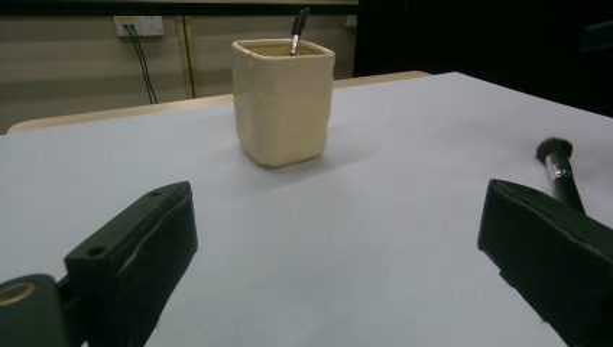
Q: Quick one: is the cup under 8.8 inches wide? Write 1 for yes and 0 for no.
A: 1
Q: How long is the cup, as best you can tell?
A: Approx. 5.3 inches
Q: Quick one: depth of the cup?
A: Approx. 10.9 inches
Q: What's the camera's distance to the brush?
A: Approx. 12.6 inches
